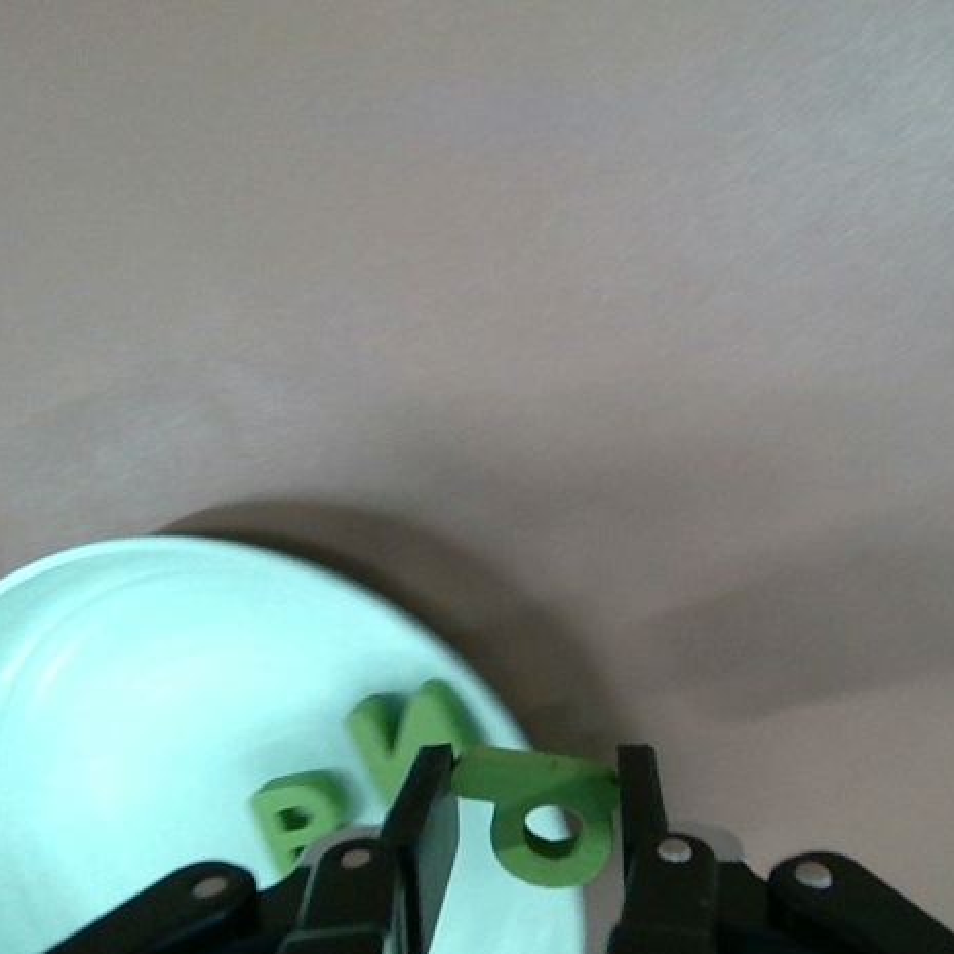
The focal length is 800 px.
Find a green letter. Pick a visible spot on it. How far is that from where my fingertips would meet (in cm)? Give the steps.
Where the fingertips would meet: at (534, 784), depth ~ 16.4 cm
Green letter: at (298, 809), depth ~ 22.5 cm
Forward = object depth - fingertip depth = 22.5 - 16.4 = 6.1 cm
Right of the fingertips ~ -7.1 cm
Down from the fingertips ~ 3.0 cm
Total distance = sqrt(forward**2 + right**2 + down**2) = sqrt(6.1**2 + (-7.1)**2 + 3.0**2) = 9.8 cm
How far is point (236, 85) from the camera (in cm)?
19.2
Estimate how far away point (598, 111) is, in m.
0.18
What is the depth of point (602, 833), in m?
0.14
